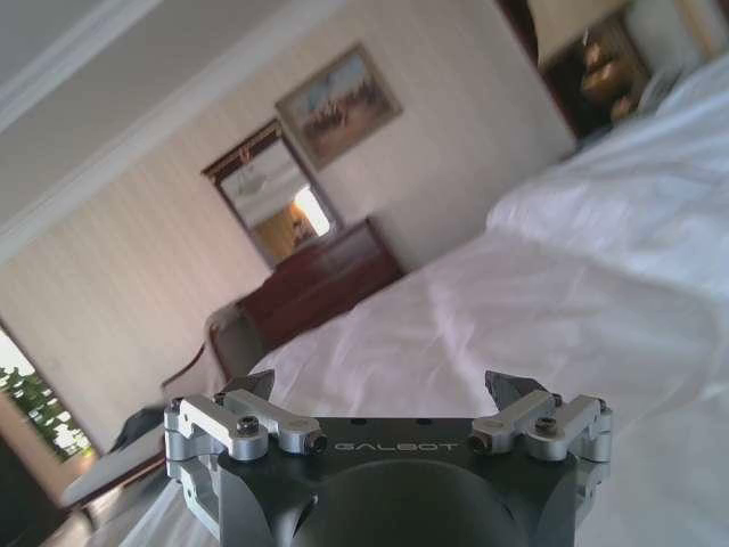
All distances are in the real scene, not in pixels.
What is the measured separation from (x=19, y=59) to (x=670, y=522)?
3198mm

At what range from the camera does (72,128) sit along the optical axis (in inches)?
117.91

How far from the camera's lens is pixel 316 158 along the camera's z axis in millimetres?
3440

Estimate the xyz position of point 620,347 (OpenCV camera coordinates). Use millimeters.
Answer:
(274, 73, 465)

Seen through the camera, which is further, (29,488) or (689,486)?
(29,488)

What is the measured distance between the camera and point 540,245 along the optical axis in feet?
3.121

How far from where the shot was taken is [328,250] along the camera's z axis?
309.3 centimetres

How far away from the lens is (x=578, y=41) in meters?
2.003

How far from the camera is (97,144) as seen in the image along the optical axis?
3.392 metres

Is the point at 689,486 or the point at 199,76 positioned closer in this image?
the point at 689,486

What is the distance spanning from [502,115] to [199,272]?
105.46 inches

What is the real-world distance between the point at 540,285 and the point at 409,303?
47.0 centimetres

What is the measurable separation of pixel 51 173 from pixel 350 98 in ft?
7.730

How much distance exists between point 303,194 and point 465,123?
133.0 centimetres

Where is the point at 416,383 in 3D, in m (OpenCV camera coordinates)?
(0.086, 0.161, 0.677)

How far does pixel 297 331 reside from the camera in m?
3.191

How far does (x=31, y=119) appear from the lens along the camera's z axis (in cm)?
267.0

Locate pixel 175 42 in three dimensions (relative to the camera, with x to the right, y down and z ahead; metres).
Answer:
(-1.179, -1.509, 2.840)

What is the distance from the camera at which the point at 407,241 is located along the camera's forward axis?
3493 millimetres

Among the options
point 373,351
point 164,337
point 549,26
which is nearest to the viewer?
point 373,351

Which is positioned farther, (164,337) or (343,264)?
(164,337)

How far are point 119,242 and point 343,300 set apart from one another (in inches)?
79.87

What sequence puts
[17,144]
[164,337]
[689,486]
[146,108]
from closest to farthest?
[689,486]
[17,144]
[146,108]
[164,337]
